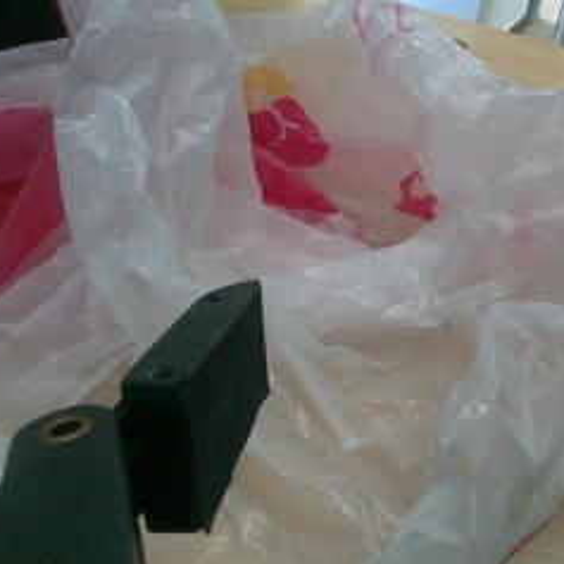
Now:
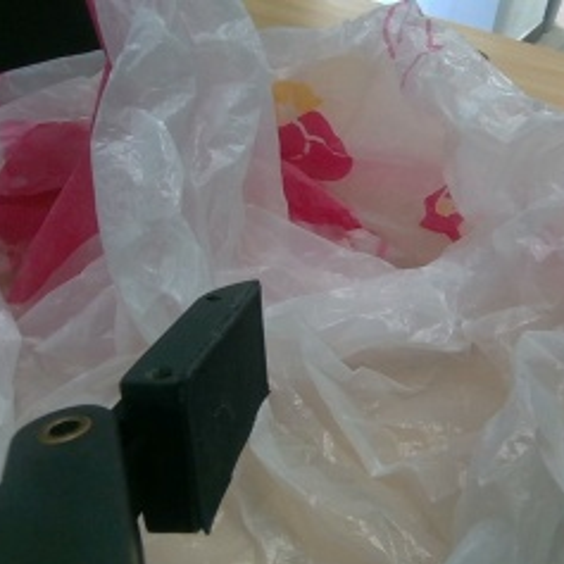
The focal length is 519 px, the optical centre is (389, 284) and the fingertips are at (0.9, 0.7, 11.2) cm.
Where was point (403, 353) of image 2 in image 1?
[377, 330]
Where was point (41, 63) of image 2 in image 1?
[10, 49]
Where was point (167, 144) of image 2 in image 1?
[131, 122]
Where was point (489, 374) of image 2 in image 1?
[461, 348]
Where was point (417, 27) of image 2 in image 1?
[387, 10]
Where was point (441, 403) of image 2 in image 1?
[415, 378]
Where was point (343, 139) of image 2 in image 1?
[318, 125]
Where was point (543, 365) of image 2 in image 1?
[509, 333]
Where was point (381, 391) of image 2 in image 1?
[356, 368]
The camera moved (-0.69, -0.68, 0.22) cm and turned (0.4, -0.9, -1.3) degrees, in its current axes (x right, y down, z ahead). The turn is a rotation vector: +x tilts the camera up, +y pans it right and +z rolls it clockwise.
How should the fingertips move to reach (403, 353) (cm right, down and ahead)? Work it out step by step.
In image 1: (377, 330)
Lens distortion: small
With the camera's turn undone = (377, 330) rotated by (-0.4, 0.9, 1.3) degrees = (384, 333)
Shift in y = 333 - 353 = -20 px
Pixels from centre = 333 - 284 = 49 px
Depth = (focal length * move down - pixels from centre * move ahead) / shift = (519 * (-0.68) - 49 * 0.22) / (-20) = (-352.92 - 10.78) / (-20) = -363.7 / (-20) = 18.2 cm
Right of the camera = (x - centre x) * depth / focal length = (403 - 389) * 18.2 / 519 = 0.5 cm
Down from the camera = (y - centre y) * depth / focal length = (353 - 284) * 18.2 / 519 = 2.4 cm
Offset = (right, down, depth) - fingertips = (0.5, 2.4, 18.2) - (0.9, 0.7, 11.2) = (-0.4, 1.7, 7.0) cm
Is that point where the fingertips would close? no
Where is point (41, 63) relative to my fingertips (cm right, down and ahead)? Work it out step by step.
In image 1: (10, 49)
Lens distortion: small
With the camera's turn undone = (10, 49) rotated by (-0.4, 0.9, 1.3) degrees = (29, 48)
Shift in y = 48 - 63 = -15 px
Pixels from centre = 48 - 284 = -236 px
Depth = (focal length * move down - pixels from centre * move ahead) / shift = (519 * (-0.68) - (-236) * 0.22) / (-15) = (-352.92 - (-51.92)) / (-15) = -301 / (-15) = 20.1 cm
Right of the camera: about -13.6 cm
Down from the camera: about -8.7 cm
Offset = (right, down, depth) - fingertips = (-13.6, -8.7, 20.1) - (0.9, 0.7, 11.2) = (-14.5, -9.4, 8.9) cm
Is that point where the fingertips would close? no
